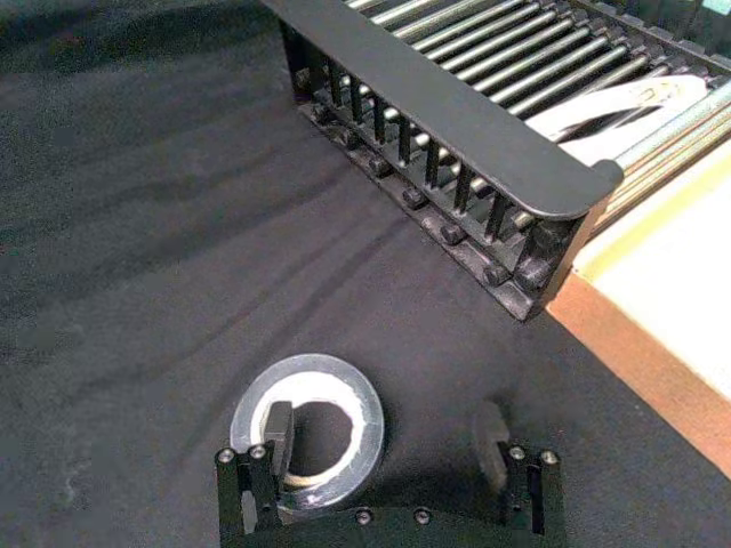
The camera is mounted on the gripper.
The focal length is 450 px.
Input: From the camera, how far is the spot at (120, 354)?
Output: It's 0.22 m away.
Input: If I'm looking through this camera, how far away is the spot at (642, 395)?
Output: The spot at (642, 395) sits about 0.19 m away.
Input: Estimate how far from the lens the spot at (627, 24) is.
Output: Somewhere near 0.32 m.
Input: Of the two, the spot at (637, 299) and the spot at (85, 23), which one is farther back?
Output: Probably the spot at (85, 23).
